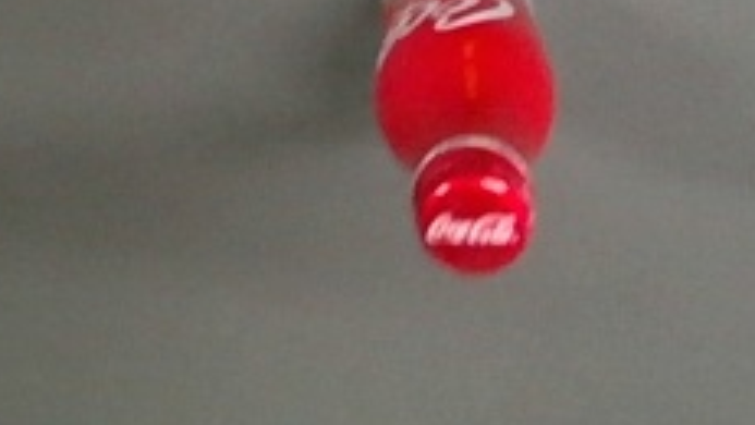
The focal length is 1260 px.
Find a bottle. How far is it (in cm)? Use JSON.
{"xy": [465, 89], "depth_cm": 32.5}
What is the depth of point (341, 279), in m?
0.507
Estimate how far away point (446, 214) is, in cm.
28.8
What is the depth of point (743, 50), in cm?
46.9
